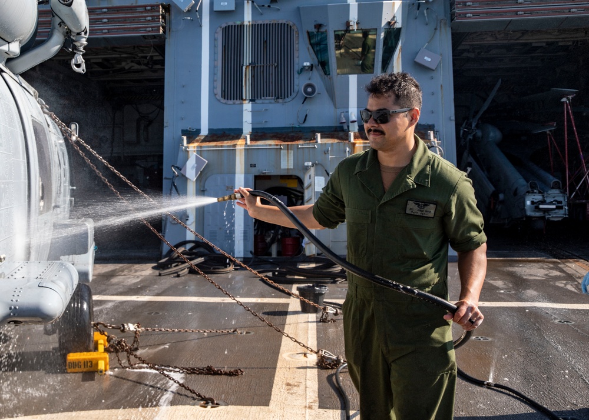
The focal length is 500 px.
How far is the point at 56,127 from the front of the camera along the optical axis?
204 inches

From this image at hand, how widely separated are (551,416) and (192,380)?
8.85 ft

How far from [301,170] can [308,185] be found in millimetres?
406

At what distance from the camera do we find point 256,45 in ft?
38.4

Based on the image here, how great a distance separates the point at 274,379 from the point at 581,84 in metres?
15.1

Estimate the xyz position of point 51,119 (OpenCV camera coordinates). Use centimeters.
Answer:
(-240, -90, 496)

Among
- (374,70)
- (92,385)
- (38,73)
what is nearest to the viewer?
(92,385)

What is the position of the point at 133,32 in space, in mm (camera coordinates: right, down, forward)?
(-3716, -4125, 11641)

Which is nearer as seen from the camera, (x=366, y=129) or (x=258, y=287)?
(x=366, y=129)

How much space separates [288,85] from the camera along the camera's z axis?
1161 centimetres

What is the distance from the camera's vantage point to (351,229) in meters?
2.59

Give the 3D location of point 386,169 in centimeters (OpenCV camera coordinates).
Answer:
(47, -21, 257)

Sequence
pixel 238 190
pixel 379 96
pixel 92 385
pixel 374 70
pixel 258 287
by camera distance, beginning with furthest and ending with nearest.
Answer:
1. pixel 374 70
2. pixel 258 287
3. pixel 92 385
4. pixel 238 190
5. pixel 379 96

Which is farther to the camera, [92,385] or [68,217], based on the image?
[68,217]

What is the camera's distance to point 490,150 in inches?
555

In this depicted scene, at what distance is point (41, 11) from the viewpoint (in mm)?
11836

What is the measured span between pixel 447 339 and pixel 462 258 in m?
0.40

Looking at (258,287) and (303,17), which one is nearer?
(258,287)

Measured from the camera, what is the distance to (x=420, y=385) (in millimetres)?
2281

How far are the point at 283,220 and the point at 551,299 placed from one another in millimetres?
5594

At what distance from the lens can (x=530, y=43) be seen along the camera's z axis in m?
14.1

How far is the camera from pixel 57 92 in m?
15.2

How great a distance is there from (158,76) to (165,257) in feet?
26.7
